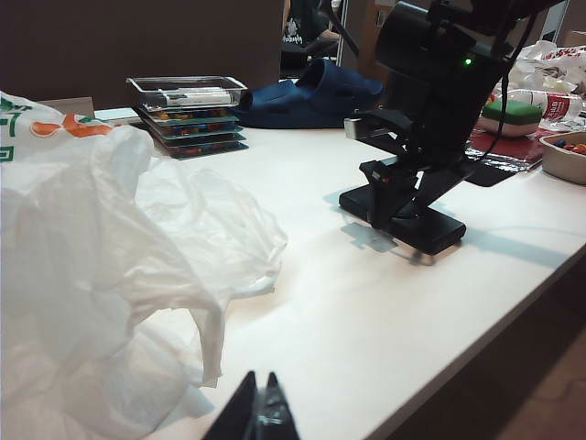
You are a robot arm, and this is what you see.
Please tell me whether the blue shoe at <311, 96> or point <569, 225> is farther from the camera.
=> the blue shoe at <311, 96>
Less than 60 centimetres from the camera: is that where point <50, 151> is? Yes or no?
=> yes
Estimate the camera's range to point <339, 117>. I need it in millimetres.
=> 820 millimetres
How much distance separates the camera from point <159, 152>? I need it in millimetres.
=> 634 millimetres
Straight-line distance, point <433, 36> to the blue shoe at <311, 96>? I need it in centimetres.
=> 43.2 centimetres
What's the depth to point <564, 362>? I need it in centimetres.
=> 114.9 centimetres
